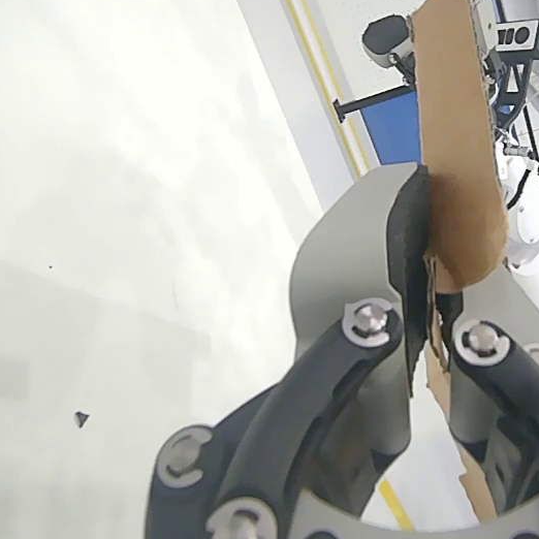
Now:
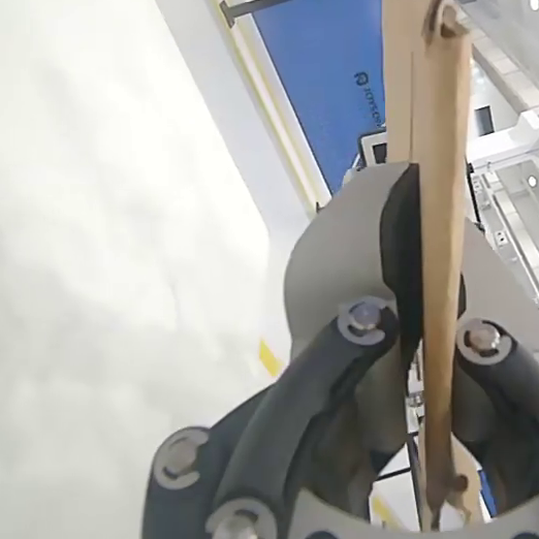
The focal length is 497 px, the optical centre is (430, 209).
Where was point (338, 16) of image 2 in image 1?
hidden
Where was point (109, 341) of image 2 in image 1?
[231, 392]
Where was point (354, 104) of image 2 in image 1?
hidden
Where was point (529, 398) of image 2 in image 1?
on the gripper
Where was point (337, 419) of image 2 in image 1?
on the gripper
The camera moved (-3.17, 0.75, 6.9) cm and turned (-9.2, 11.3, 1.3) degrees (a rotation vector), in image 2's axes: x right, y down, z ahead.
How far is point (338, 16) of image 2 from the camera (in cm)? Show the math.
Match in image 1: hidden, so can't triangulate
Estimated depth ≈ 289.8 cm
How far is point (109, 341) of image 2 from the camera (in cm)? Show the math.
Match in image 1: (231, 392)
Lens distortion: too large to triangulate
Estimated depth ≈ 29.3 cm
